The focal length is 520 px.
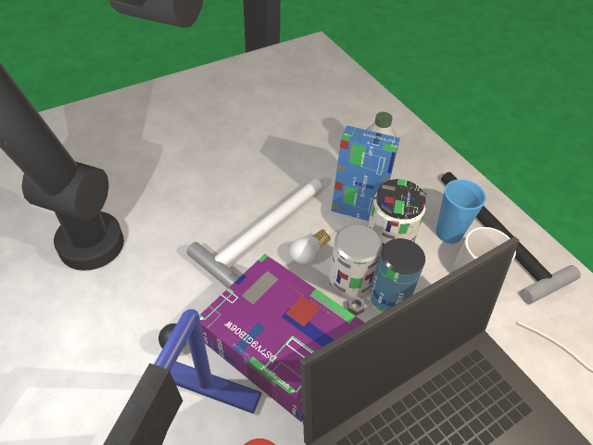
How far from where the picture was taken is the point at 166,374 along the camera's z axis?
1.815ft

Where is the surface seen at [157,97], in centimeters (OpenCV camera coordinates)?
(-31.6, -28.2, 118.8)

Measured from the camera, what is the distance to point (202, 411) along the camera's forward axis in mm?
739

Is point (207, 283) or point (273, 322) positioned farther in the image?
point (207, 283)

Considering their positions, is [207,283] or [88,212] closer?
[88,212]

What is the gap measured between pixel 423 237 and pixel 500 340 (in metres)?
0.223

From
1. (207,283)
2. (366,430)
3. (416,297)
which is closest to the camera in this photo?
(416,297)

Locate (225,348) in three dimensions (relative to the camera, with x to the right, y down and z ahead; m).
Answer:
(-0.102, 0.180, 0.751)

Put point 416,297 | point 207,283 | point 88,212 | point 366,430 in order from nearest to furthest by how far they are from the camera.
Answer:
point 416,297
point 366,430
point 88,212
point 207,283

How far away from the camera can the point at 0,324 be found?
81.2 centimetres

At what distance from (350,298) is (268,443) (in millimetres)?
279

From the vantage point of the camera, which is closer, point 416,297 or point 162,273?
point 416,297

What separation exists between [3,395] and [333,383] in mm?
475

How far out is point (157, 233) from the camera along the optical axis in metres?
0.939

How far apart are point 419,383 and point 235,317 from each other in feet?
0.932

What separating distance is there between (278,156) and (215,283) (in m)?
0.328

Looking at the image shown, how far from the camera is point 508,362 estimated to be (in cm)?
79.2

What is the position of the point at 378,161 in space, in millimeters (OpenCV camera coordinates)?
(135, -100, 862)

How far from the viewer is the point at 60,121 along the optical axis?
1.122 metres

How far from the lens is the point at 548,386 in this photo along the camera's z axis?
2.566ft

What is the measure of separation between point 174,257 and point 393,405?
433 millimetres

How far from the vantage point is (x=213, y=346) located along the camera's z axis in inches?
30.86

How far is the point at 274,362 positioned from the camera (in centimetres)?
72.2
